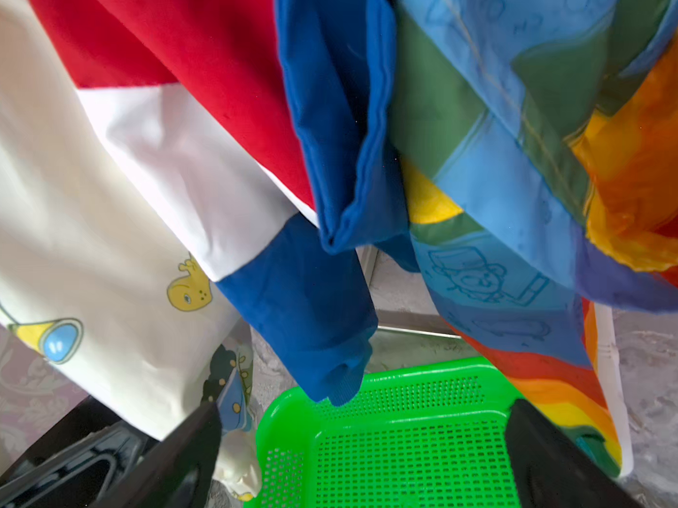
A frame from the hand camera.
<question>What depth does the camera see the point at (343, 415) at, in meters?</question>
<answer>0.502</answer>
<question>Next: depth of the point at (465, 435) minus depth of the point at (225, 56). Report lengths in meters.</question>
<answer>0.337</answer>
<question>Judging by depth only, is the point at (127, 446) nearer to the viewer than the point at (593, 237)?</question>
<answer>No.</answer>
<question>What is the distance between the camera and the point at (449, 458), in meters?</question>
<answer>0.431</answer>
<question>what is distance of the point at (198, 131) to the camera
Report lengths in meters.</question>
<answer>0.137</answer>
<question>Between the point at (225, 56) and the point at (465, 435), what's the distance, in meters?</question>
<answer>0.482</answer>
